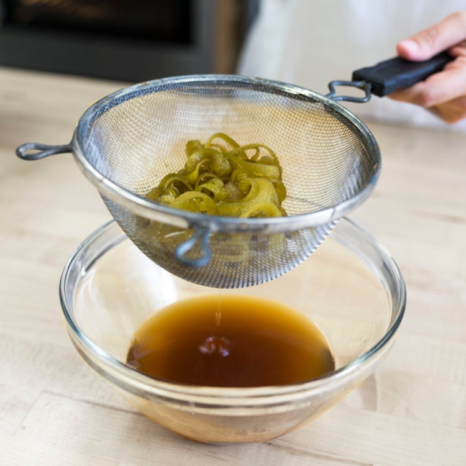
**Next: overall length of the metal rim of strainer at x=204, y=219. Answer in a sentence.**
It's 163 millimeters long.

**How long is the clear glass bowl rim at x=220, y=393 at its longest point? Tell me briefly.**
159 millimeters or so.

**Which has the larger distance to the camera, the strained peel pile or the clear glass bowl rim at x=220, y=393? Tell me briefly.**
Farther: the strained peel pile

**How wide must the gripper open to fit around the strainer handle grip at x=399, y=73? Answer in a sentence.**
I'd estimate 21 millimeters.

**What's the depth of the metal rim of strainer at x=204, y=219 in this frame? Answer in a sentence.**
That's 478 millimeters.

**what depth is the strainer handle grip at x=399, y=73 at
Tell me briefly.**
Approximately 629 millimeters.

